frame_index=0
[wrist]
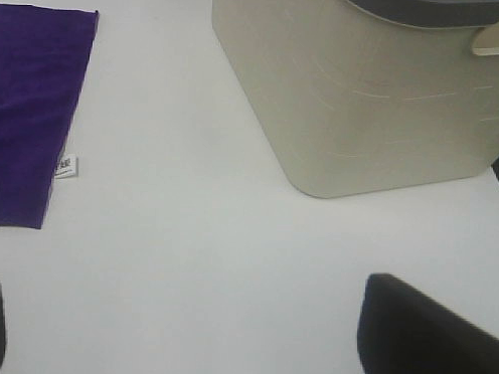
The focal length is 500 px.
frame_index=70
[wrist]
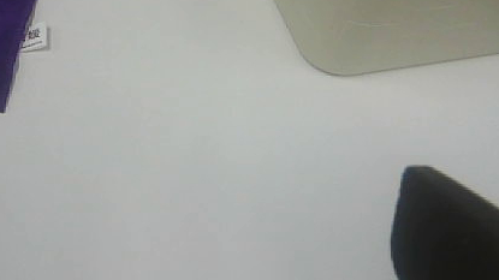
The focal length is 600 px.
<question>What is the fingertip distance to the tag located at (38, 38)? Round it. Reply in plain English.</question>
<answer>Distance is 0.36 m.</answer>
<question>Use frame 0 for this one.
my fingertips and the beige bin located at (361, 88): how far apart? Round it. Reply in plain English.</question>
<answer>I estimate 0.28 m.</answer>
